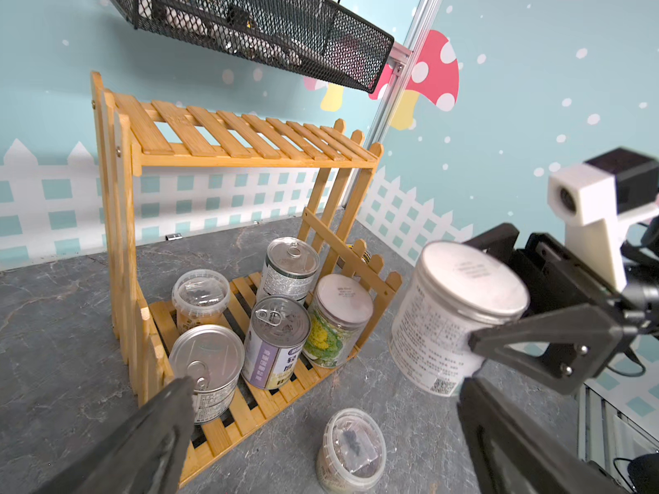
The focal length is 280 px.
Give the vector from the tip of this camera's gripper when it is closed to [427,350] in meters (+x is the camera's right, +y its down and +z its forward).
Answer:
(0.079, 0.029, 0.125)

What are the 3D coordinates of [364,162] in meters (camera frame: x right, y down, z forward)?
(0.045, -0.102, 0.351)

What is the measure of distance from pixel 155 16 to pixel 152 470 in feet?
1.07

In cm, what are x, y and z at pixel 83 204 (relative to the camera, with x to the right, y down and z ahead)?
(-38.8, -6.3, 42.4)

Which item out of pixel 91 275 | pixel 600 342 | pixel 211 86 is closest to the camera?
pixel 600 342

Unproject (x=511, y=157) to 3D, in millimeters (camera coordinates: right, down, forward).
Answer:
(419, -194, 640)

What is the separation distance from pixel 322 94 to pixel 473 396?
0.67 m

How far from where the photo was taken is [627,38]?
49.3 centimetres

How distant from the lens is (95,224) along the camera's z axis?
0.45 meters

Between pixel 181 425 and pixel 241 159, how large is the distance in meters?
0.19

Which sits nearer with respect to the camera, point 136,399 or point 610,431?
point 136,399

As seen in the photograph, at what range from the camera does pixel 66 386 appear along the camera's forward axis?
0.30m

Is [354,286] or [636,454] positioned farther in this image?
[636,454]

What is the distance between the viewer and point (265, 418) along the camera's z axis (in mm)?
330

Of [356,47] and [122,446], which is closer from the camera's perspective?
[122,446]

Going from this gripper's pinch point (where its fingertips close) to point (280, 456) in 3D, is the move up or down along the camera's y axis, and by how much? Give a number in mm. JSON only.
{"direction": "down", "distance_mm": 178}

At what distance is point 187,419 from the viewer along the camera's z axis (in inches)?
3.62

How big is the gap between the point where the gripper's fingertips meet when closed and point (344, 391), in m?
0.35

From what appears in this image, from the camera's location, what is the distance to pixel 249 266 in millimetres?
544

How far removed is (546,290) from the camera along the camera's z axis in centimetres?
24.3

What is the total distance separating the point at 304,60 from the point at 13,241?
0.48 metres

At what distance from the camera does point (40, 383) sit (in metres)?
0.29

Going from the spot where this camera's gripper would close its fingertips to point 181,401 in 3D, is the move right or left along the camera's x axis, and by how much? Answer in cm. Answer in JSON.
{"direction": "left", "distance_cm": 4.5}

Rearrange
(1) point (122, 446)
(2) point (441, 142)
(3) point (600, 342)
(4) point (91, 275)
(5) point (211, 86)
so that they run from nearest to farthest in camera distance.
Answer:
1. (1) point (122, 446)
2. (3) point (600, 342)
3. (4) point (91, 275)
4. (5) point (211, 86)
5. (2) point (441, 142)

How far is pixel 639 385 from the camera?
0.57m

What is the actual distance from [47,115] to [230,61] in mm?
266

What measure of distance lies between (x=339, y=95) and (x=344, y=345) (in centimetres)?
56.5
